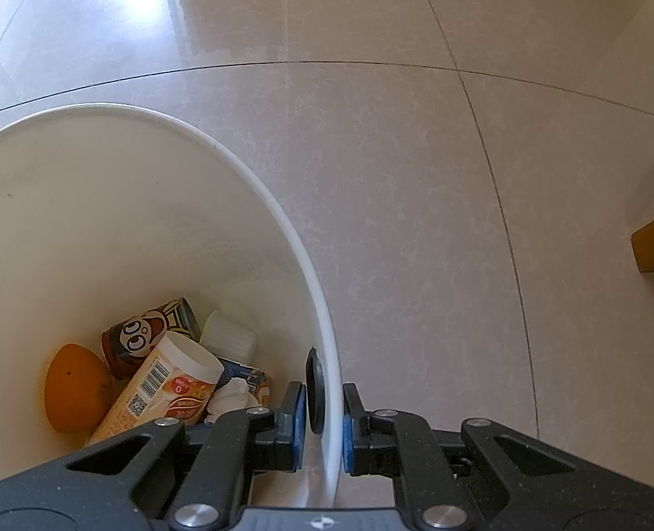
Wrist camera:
the surface at (604, 216) distance from viewpoint: 42.9 cm
the surface at (341, 121) z distance from camera: 39.8 cm
the surface at (453, 341)-the surface at (530, 139) closer to camera: the surface at (453, 341)
further back: the surface at (462, 14) or the surface at (110, 5): the surface at (462, 14)
point-to-point distance the surface at (462, 14)–the surface at (453, 341): 46.7 cm
the surface at (625, 172) distance to camera: 46.6 cm
the surface at (110, 5) to the surface at (341, 121) dist: 37.1 cm
the surface at (530, 139) distance from the surface at (604, 216): 13.1 cm
